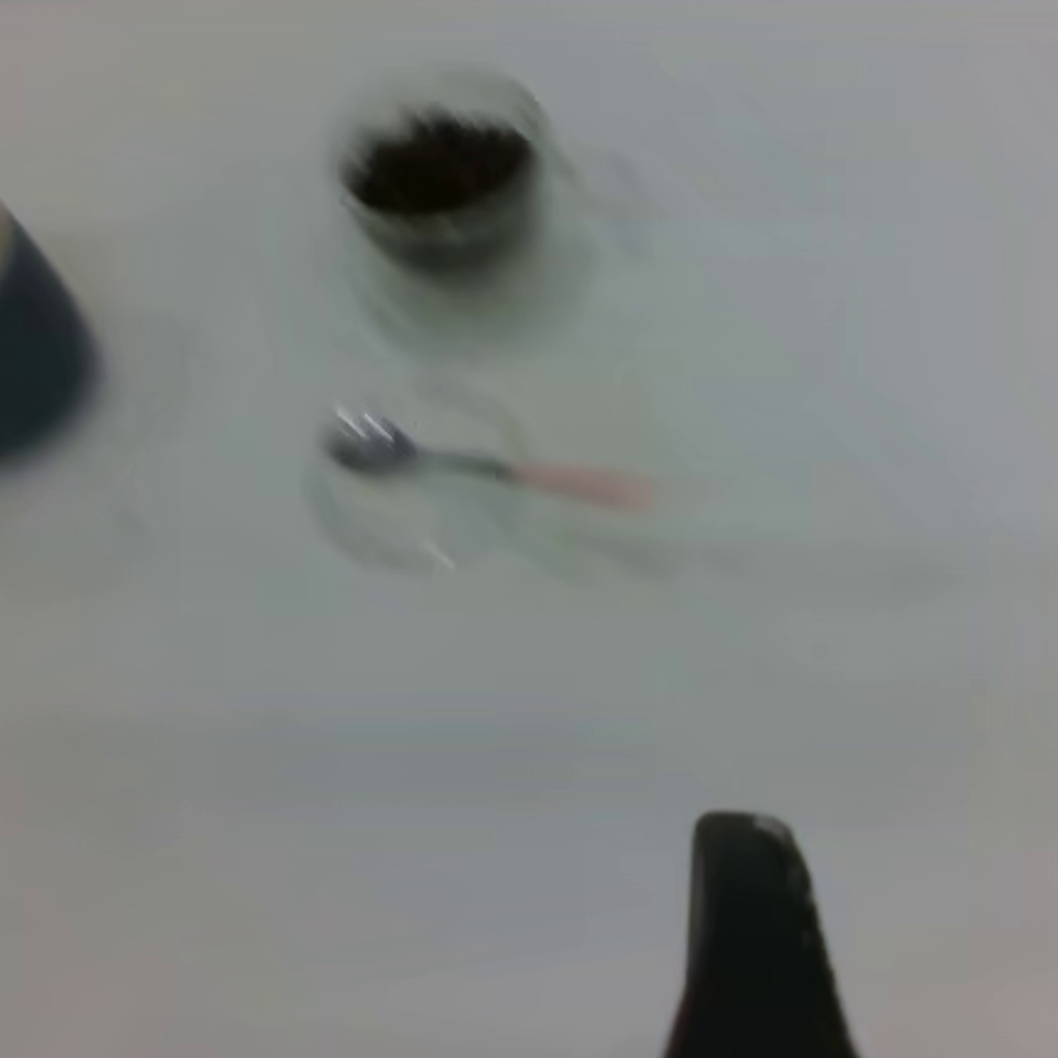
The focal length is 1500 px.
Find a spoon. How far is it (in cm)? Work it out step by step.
Pixel: (366, 445)
Edge pixels: (325, 434), (642, 509)
Size in the image = √((642 - 325)² + (509 - 434)²) = 326 px
Physical size ≈ 13.4 cm
Depth = focal length · physical size / size in the image = 1500 · 13.4 / 326 = 61.7 cm
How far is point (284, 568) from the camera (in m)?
0.581
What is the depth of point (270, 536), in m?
0.589
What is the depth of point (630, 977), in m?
0.477
